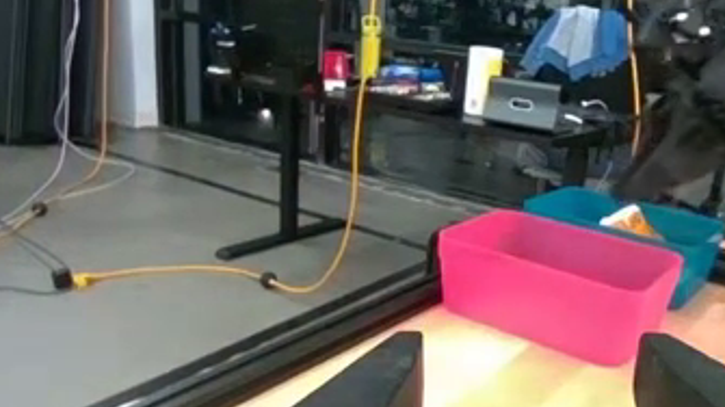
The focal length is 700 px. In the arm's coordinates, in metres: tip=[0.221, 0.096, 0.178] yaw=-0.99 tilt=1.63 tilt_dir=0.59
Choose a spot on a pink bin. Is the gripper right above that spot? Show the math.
Pink bin: at (565, 284)
Where the gripper would land: below the image
Offset right in the image ≈ 0.078 m
Offset up in the image ≈ 0.408 m
Image right, in the arm's axes = (cos(yaw), sin(yaw)) = (cos(-0.99), sin(-0.99)) = (0.549, -0.836)
Image up, in the arm's axes = (-sin(yaw), cos(yaw)) = (0.836, 0.549)
Move = offset right × image right + offset up × image up = 0.078 × (0.549, -0.836) + 0.408 × (0.836, 0.549) = (0.384, 0.159) m
Target = tip + move = (0.221, 0.096) + (0.384, 0.159) = (0.605, 0.255) m
Length of the move = √(0.384² + 0.159²) = 0.416 m
Lined up (within 0.02 m)? 0.416 ≥ 0.02, so no
